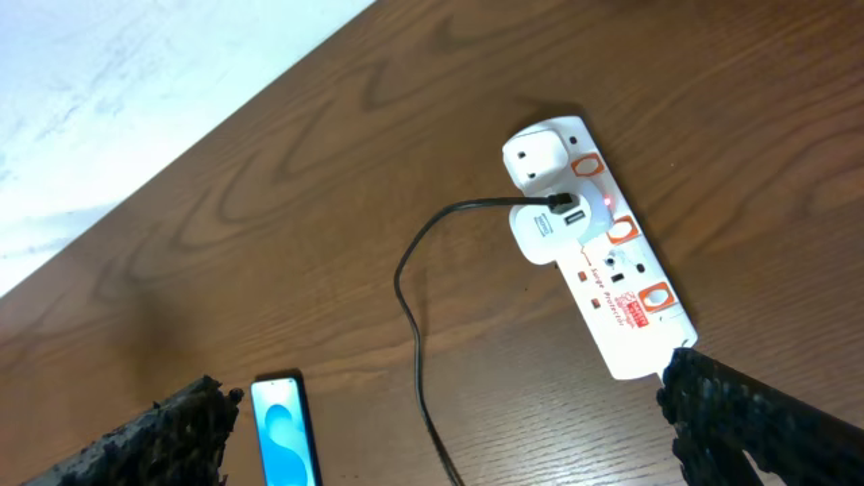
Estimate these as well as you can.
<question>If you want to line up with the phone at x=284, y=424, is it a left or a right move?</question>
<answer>left</answer>
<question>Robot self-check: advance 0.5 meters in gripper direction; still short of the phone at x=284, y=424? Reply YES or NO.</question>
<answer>NO</answer>
